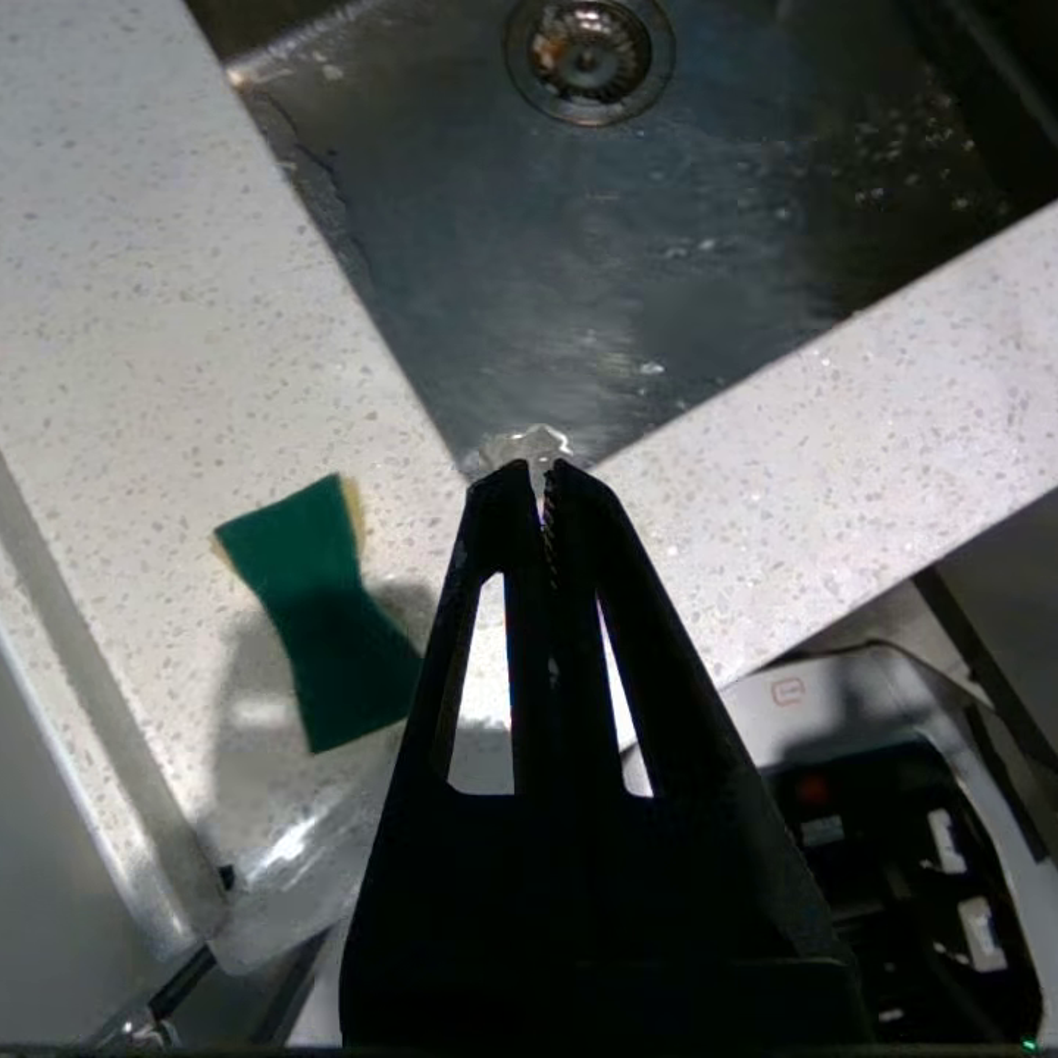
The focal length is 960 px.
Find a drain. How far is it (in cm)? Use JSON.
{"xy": [589, 46], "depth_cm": 66.1}
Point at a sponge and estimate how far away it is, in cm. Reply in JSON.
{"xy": [288, 541], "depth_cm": 35.3}
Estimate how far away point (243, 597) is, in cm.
36.4
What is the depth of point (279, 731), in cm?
35.7
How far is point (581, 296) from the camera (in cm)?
63.0
